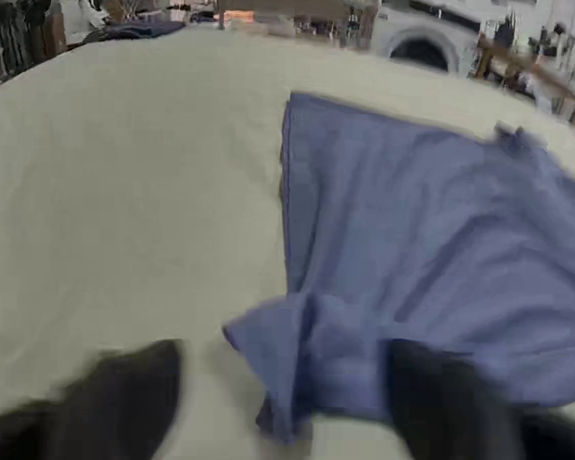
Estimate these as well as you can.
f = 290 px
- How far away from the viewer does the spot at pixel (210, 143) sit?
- about 30.4cm
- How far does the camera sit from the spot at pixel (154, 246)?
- about 20.5cm
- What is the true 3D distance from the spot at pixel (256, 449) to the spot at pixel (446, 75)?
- about 114.3cm
